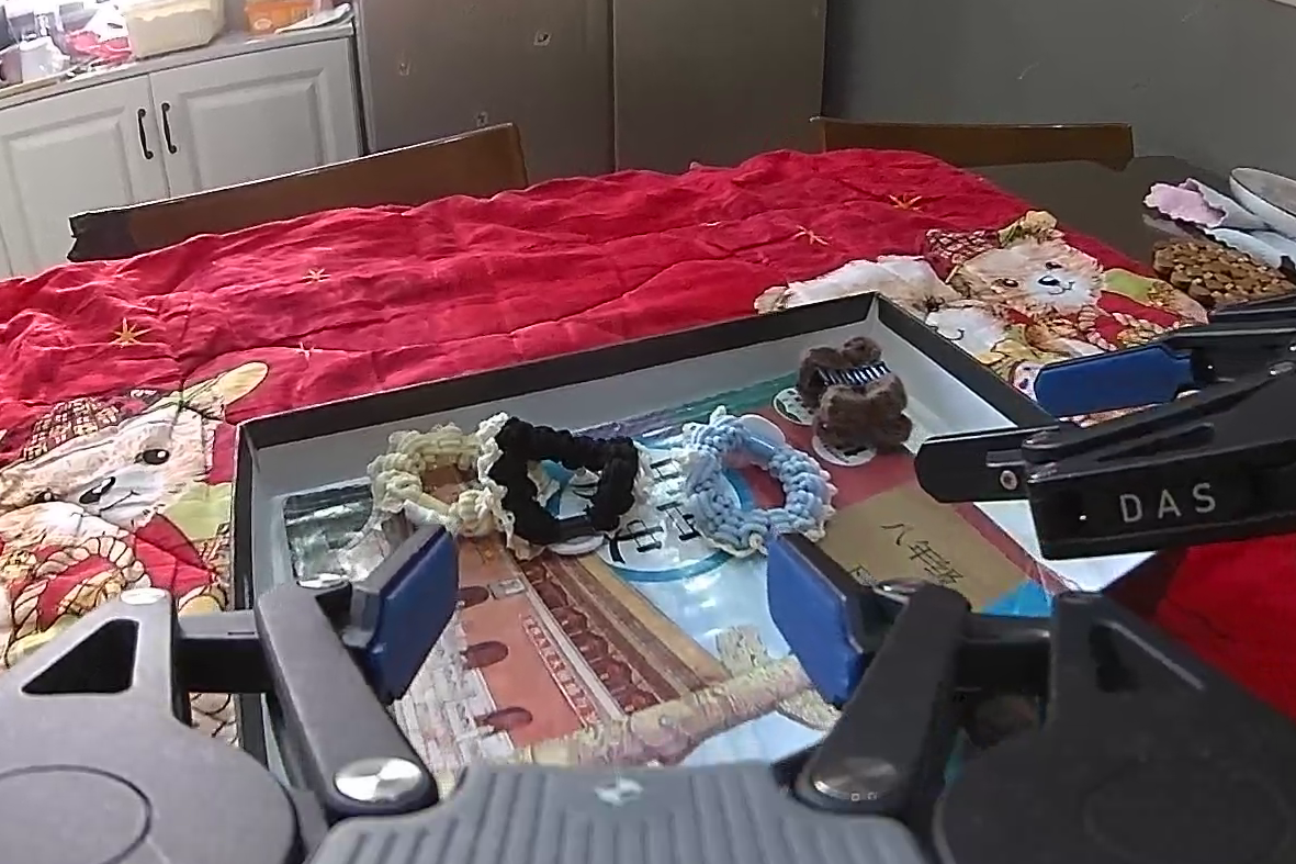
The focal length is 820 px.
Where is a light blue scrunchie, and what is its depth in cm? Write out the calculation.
Pixel: (736, 528)
Edge pixels: (690, 460), (822, 534)
Size in pixels = sqrt((822 - 690)^2 + (534 - 460)^2) = 151 px
Real size: about 5.9 cm
Depth = focal length * real size / size in pixels = 820 * 5.9 / 151 = 32.0 cm
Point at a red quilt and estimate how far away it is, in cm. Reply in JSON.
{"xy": [90, 389], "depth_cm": 40.0}
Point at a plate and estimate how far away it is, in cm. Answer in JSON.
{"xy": [1291, 205], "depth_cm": 64.4}
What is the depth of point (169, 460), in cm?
34.8
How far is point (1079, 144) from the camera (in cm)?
89.0
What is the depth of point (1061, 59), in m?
1.091
